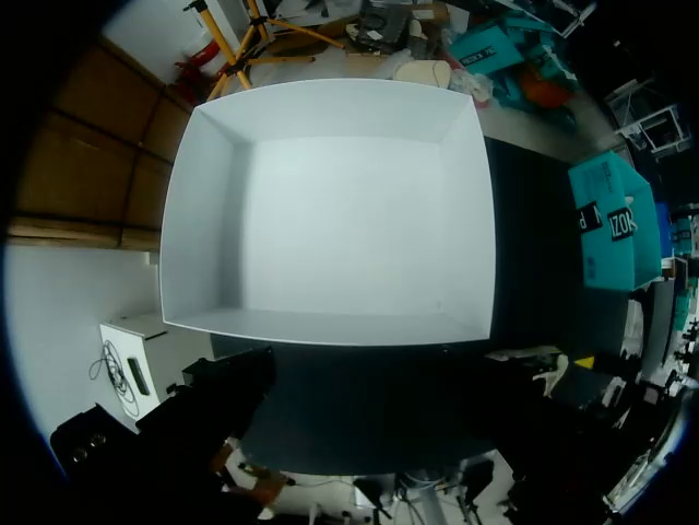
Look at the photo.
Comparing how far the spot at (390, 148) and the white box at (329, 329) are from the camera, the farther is the spot at (390, 148).
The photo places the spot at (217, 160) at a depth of 296 millimetres.
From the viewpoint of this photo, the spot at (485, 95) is 1007 millimetres away.
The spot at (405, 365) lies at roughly 345 millimetres from the camera.
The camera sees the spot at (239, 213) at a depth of 342 millimetres.
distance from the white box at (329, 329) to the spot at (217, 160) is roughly 316 millimetres
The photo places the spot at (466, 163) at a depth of 248 millimetres.
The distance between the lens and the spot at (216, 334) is 345 millimetres.
